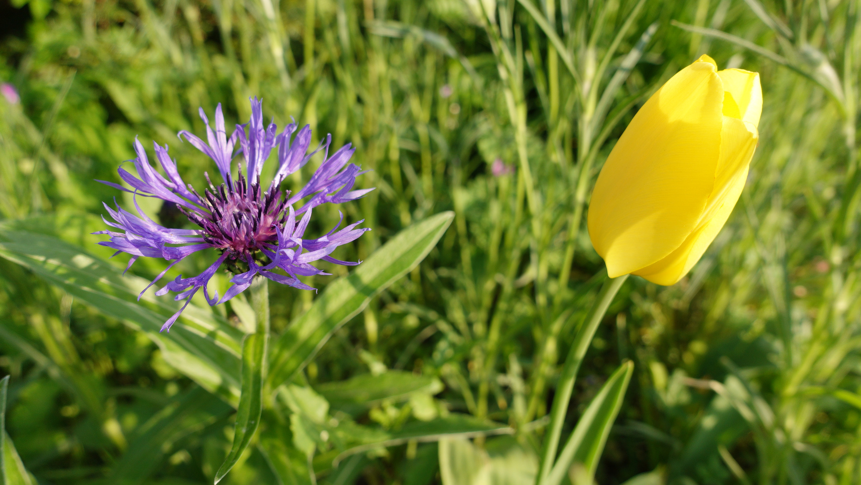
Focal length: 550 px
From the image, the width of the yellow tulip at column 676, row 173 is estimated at 3.0 cm.
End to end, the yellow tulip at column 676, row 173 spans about 5.3 cm.
